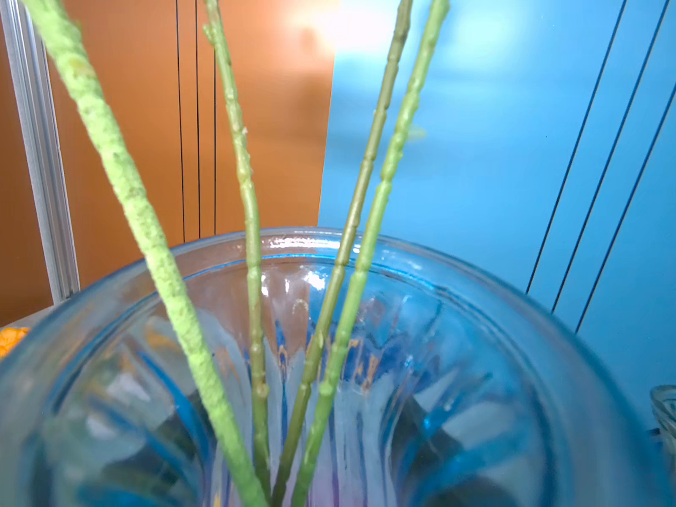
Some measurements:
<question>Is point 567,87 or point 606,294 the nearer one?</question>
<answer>Point 567,87.</answer>
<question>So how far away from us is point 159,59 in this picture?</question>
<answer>453mm.</answer>
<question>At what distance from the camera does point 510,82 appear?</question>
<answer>390mm.</answer>
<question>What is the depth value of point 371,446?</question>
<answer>72mm.</answer>
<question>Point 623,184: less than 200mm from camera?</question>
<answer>Nope.</answer>
